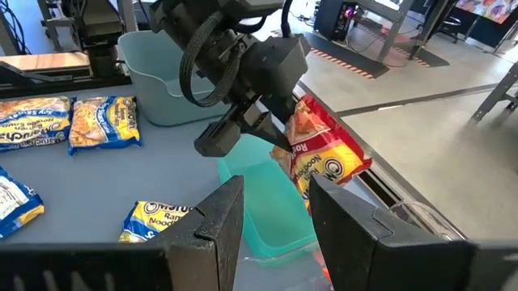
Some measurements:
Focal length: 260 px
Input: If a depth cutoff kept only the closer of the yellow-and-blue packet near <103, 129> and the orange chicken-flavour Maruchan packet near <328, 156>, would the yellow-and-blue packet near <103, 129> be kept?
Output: no
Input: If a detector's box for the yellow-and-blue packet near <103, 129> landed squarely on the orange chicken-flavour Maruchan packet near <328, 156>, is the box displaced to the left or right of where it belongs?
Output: right
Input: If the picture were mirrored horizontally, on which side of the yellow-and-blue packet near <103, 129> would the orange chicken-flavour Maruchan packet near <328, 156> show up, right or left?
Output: left
